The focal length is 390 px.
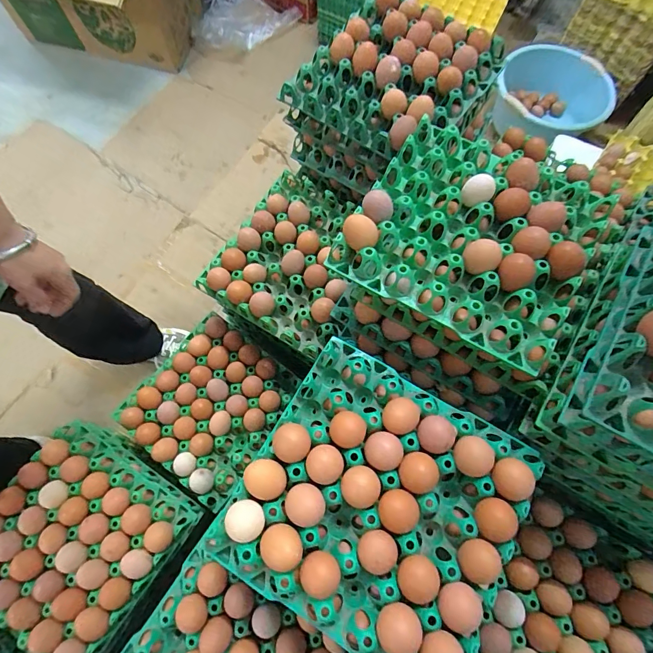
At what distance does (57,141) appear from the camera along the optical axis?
1.30 metres

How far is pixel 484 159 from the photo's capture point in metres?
0.54

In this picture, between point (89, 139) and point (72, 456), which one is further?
point (89, 139)

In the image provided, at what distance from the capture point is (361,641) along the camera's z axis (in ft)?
1.19

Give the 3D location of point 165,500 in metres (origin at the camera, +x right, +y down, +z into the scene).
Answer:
(-0.267, 0.290, 0.640)

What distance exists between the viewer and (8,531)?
590mm

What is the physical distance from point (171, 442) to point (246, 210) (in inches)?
25.58

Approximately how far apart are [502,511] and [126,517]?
55.0 centimetres

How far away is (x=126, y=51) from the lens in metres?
1.32

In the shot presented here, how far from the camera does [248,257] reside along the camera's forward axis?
672 millimetres

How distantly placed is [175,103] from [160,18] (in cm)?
24.9

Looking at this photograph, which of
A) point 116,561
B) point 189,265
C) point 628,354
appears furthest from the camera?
point 189,265

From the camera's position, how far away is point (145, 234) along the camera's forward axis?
3.839 feet

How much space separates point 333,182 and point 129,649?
799mm

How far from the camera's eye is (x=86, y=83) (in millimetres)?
1306

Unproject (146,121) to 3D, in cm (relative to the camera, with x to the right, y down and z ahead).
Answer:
(-59.4, -67.6, 127.0)

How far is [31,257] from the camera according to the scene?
413mm

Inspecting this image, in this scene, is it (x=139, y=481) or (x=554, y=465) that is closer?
(x=554, y=465)

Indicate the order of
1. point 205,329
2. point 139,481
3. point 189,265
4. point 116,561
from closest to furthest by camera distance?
point 116,561 < point 139,481 < point 205,329 < point 189,265

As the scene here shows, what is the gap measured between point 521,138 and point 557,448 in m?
0.58

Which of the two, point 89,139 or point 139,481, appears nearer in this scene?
point 139,481

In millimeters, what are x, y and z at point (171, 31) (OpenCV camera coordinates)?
(-520, -994, 1297)

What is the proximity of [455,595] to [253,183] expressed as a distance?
3.486ft
